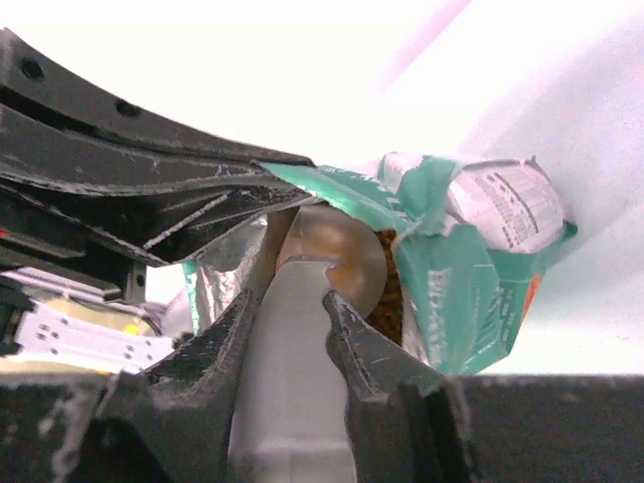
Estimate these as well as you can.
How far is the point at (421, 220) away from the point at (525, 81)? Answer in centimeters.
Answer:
Roughly 41.3 centimetres in a straight line.
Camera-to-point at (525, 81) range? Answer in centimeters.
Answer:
51.5 centimetres, roughly.
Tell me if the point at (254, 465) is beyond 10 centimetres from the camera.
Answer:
No.
